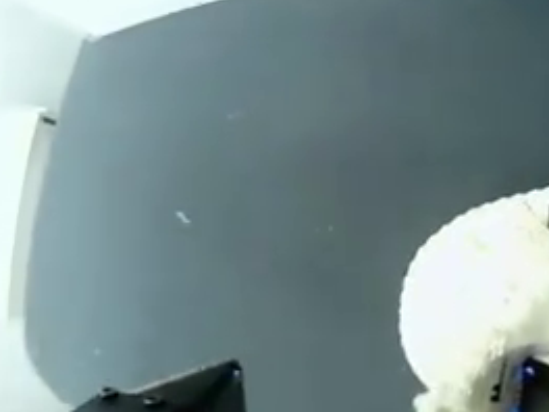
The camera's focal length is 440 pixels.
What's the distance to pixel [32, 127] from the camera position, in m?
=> Roughly 0.84 m.
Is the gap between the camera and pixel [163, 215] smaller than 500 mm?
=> Yes.
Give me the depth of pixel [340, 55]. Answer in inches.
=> Roughly 9 in.
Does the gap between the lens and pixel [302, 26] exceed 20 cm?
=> Yes.
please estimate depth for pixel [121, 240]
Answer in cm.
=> Roughly 33 cm.
